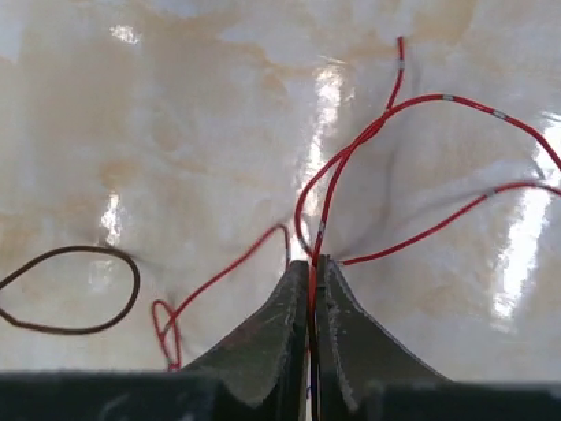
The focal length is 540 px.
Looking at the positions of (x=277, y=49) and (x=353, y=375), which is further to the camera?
(x=277, y=49)

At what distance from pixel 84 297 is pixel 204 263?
4.6 cm

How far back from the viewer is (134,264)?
182 millimetres

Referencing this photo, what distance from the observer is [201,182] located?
169mm

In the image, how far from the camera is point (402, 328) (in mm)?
165

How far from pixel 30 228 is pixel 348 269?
0.108m

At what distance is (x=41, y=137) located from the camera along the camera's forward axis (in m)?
0.178

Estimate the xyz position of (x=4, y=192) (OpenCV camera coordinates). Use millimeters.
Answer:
(-91, -6, 186)

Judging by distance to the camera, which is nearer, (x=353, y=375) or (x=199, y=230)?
(x=353, y=375)

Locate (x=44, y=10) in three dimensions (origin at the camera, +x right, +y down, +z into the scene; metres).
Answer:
(-0.071, -0.061, 0.168)

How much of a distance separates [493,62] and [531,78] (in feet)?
0.037

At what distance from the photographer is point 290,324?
9.8 centimetres

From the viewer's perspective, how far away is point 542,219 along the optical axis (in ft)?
0.484

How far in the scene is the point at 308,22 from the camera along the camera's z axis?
15.0cm

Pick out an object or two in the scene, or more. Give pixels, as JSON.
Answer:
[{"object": "thin red wire", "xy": [434, 97]}]

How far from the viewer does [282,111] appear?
0.158m

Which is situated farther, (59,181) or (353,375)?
(59,181)

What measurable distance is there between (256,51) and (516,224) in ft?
0.297
